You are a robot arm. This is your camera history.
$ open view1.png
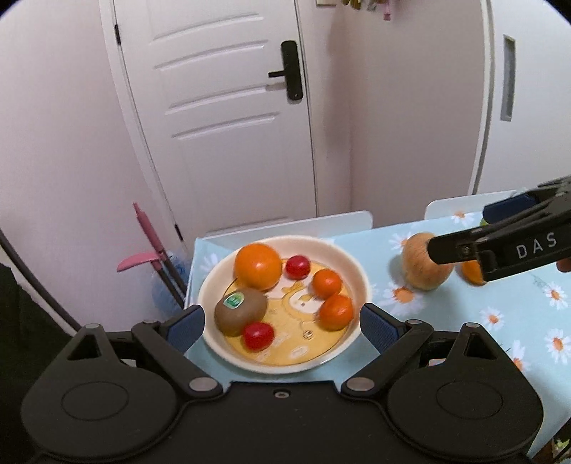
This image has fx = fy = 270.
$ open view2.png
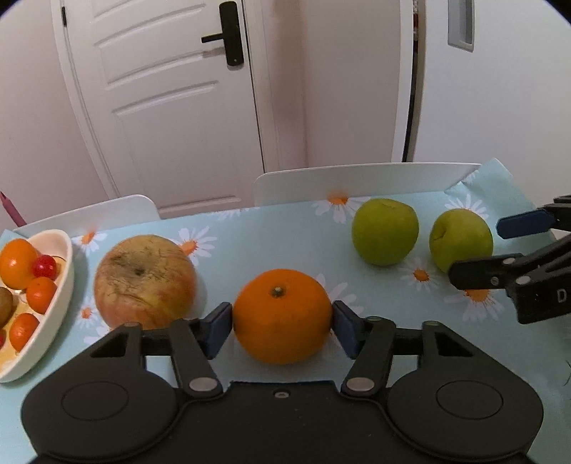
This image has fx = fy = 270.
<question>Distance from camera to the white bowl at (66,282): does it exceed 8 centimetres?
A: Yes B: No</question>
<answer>A</answer>
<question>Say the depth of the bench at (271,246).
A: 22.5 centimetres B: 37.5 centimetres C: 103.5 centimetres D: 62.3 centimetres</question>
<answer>A</answer>
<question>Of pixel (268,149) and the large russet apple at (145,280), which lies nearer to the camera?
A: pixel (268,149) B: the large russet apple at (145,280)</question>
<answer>B</answer>
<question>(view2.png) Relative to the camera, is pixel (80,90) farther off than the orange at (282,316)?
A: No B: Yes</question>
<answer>B</answer>
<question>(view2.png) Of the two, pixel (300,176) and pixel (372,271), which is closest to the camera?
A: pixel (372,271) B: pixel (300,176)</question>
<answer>A</answer>
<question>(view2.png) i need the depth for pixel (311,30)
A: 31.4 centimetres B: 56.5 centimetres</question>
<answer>B</answer>
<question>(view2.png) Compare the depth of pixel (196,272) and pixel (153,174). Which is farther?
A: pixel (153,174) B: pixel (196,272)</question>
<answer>A</answer>
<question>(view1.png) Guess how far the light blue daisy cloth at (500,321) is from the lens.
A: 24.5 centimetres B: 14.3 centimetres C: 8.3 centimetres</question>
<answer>A</answer>
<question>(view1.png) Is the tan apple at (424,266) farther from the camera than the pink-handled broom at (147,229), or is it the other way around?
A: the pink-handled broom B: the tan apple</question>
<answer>A</answer>
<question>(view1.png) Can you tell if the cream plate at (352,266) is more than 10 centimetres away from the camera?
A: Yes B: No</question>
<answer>A</answer>
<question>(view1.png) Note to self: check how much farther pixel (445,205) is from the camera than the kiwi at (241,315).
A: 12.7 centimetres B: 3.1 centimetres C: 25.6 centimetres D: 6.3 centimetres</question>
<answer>A</answer>
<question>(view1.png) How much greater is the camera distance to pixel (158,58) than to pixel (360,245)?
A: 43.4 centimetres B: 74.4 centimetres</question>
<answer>A</answer>
